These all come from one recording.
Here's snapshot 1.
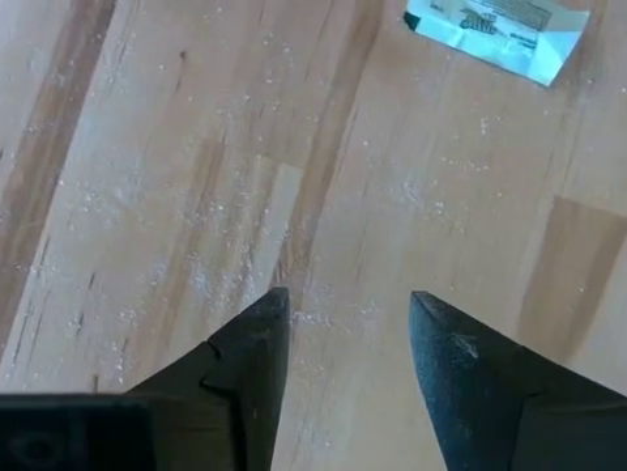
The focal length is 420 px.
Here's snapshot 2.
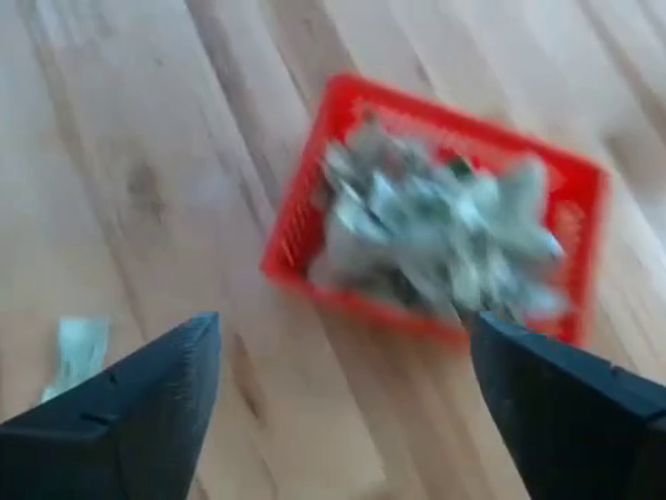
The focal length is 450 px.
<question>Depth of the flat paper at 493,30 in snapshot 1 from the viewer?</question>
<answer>15.2 cm</answer>
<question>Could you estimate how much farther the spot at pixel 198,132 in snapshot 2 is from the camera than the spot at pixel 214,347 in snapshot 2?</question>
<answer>17.5 cm</answer>
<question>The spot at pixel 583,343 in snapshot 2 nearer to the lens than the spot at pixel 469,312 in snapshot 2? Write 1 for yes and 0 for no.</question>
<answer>0</answer>
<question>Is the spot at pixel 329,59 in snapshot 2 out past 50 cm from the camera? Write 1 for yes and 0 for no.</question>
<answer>0</answer>
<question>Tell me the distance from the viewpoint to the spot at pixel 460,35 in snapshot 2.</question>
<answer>31.9 cm</answer>
